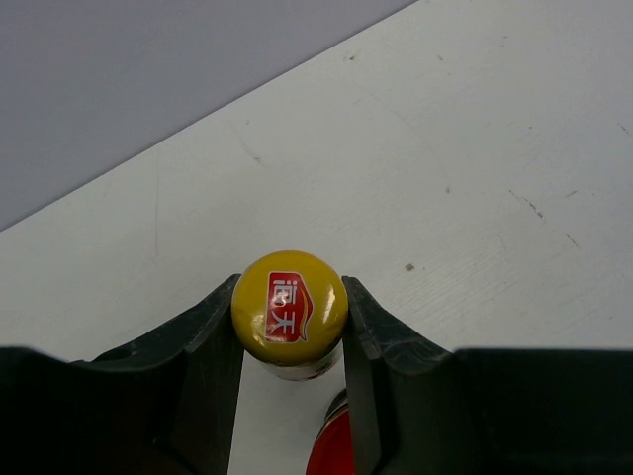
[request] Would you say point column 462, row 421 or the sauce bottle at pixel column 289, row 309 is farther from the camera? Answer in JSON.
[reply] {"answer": "sauce bottle at pixel column 289, row 309"}
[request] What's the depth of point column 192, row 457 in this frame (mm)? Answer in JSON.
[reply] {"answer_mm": 78}
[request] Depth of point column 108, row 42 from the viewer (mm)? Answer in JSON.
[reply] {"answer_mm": 260}
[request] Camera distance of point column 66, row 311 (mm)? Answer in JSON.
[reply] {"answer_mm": 326}
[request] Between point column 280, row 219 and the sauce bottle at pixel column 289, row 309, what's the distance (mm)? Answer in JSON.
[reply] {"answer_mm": 227}
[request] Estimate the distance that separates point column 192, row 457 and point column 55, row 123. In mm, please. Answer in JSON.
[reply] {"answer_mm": 303}
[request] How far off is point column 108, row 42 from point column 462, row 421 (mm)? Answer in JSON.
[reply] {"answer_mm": 311}
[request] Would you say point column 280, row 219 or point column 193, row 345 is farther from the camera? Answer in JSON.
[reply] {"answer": "point column 280, row 219"}
